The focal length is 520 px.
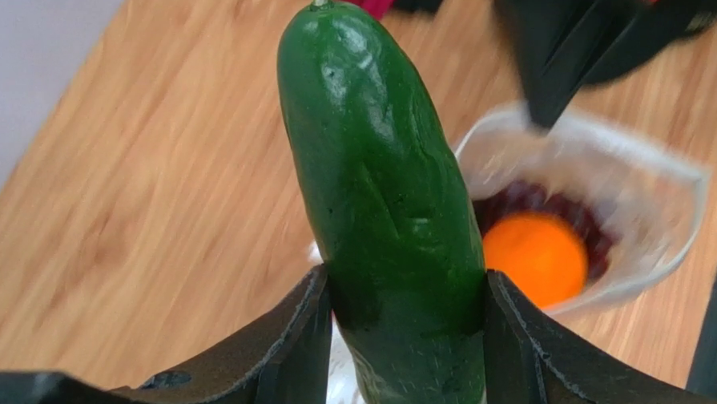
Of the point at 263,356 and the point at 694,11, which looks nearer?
the point at 263,356

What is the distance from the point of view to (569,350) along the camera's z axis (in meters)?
0.085

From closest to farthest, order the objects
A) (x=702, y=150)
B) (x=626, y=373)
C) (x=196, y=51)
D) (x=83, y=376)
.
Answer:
(x=626, y=373), (x=702, y=150), (x=83, y=376), (x=196, y=51)

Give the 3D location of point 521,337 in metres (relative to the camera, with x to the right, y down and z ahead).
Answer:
(0.030, 0.025, 0.093)

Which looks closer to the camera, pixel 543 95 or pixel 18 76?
pixel 543 95

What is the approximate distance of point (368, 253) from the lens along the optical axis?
125 millimetres

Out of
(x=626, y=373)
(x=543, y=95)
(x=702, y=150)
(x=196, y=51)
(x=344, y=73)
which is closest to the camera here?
(x=626, y=373)

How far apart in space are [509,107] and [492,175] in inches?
2.91

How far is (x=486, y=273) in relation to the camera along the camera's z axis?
0.137 metres

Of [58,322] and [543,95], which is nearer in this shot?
[543,95]

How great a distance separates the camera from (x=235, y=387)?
7.0 cm

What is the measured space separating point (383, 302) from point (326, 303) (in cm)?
1.5

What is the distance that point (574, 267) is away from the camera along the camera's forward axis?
1.138ft

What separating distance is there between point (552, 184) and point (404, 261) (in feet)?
1.271

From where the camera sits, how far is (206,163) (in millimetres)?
564

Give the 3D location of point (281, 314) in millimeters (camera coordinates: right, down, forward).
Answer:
(-15, 23, 107)

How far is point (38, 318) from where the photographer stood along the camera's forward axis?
545 mm

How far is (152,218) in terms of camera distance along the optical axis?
0.555 metres

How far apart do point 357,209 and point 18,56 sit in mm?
598

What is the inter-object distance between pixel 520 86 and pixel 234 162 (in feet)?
1.154

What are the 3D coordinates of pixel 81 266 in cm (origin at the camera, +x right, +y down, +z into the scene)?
(-27.9, 6.6, 55.4)

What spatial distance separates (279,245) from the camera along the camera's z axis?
1.689 ft

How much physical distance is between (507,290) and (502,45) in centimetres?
46.8
